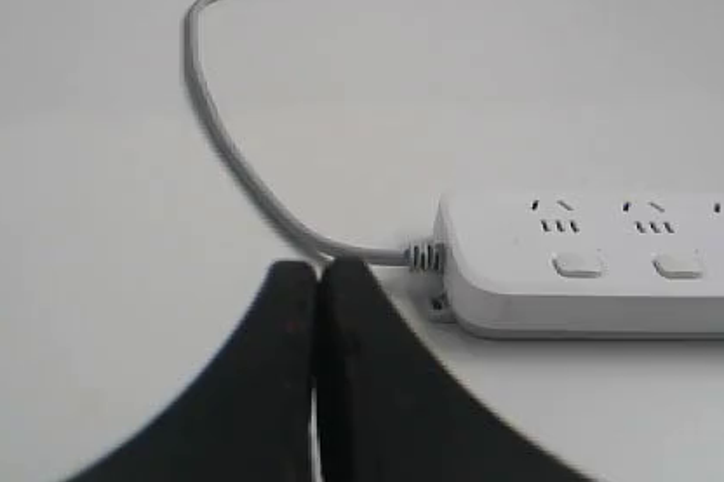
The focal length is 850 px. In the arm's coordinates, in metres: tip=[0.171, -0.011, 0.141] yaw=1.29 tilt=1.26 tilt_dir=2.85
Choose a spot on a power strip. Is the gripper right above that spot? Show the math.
Power strip: at (665, 265)
Spot straight below the gripper: below the image
Offset right in the image ≈ 0.145 m
Offset up in the image ≈ 0.158 m
Image right, in the arm's axes = (cos(yaw), sin(yaw)) = (cos(1.29), sin(1.29)) = (0.277, 0.961)
Image up, in the arm's axes = (-sin(yaw), cos(yaw)) = (-0.961, 0.277)
Move = offset right · image right + offset up · image up = 0.145 · (0.277, 0.961) + 0.158 · (-0.961, 0.277) = (-0.112, 0.183) m
Goal = tip + move = (0.171, -0.011) + (-0.112, 0.183) = (0.059, 0.172) m
Distance to move = √((-0.112)² + 0.183²) = 0.215 m
Lined up (within 0.02 m)? 0.215 ≥ 0.02, so no
